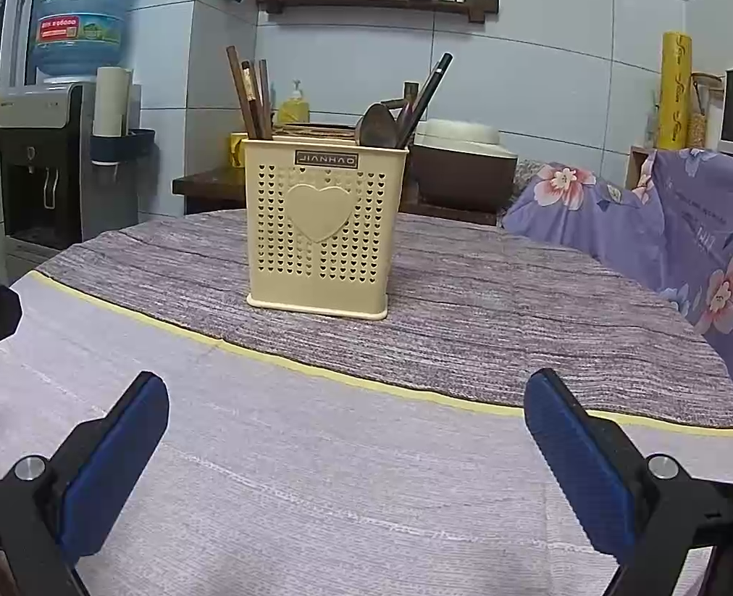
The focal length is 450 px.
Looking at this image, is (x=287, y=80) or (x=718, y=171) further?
(x=287, y=80)

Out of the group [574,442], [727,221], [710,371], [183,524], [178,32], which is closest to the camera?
[574,442]

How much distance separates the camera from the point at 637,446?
248 mm

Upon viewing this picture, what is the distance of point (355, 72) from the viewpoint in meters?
1.282

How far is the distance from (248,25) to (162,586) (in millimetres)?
1485

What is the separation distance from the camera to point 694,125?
0.938 meters

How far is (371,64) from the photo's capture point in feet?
4.150

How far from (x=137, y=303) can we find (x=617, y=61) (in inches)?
57.73

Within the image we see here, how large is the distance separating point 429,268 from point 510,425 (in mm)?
299

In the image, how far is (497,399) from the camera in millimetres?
305

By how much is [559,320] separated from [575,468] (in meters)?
0.375

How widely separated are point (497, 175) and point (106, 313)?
2.586ft

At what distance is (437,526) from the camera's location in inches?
7.86

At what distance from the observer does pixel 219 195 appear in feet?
3.350

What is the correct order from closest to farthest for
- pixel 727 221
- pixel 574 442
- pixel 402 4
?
pixel 574 442 → pixel 727 221 → pixel 402 4

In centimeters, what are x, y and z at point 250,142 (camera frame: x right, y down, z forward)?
(-9.8, -12.9, 34.9)

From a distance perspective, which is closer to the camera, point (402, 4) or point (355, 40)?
point (402, 4)

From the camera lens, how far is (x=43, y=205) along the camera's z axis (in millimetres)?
902

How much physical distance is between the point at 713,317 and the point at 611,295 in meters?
0.371

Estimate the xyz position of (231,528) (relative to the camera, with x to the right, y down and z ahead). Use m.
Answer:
(-0.062, 0.112, 0.187)

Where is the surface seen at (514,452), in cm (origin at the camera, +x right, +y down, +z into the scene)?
(9.0, 9.6, 25.1)

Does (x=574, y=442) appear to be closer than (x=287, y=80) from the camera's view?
Yes

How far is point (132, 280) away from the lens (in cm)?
43.3
